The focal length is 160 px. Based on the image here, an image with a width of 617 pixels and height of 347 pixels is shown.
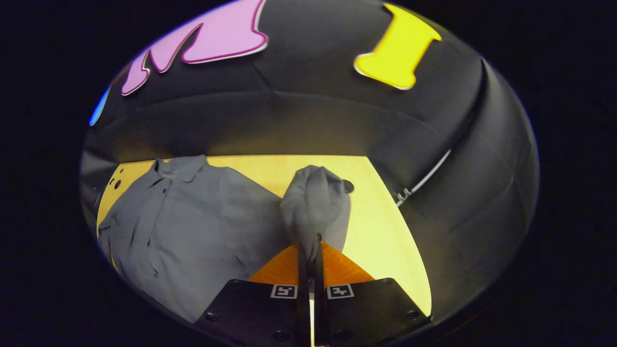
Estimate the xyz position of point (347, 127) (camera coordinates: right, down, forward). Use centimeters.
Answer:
(8.8, -13.2, 33.4)

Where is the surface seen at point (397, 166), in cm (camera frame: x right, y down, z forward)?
(32.6, -4.8, 50.4)

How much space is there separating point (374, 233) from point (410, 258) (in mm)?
105

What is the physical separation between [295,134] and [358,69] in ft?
0.696

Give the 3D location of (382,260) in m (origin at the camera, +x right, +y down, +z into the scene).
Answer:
(0.130, 0.167, 0.215)

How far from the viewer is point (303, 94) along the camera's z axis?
235 mm

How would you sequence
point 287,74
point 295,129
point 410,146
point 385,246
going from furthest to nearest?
point 410,146, point 295,129, point 385,246, point 287,74

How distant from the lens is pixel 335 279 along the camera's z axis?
2.88 inches

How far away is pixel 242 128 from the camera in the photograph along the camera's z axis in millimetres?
292

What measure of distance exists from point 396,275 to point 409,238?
0.097 m

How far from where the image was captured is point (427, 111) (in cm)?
28.0

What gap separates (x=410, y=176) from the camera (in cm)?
50.7

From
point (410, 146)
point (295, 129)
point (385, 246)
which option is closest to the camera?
point (385, 246)

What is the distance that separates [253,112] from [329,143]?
20.6 centimetres

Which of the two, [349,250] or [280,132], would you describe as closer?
[349,250]

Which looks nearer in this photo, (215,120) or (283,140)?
(215,120)

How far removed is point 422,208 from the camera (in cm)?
45.8

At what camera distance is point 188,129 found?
249 mm

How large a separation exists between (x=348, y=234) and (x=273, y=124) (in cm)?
28.5

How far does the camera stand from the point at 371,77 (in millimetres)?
202

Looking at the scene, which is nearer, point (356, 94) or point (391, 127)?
point (356, 94)

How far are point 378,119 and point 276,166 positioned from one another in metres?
0.274

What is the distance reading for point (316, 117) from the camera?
0.971ft
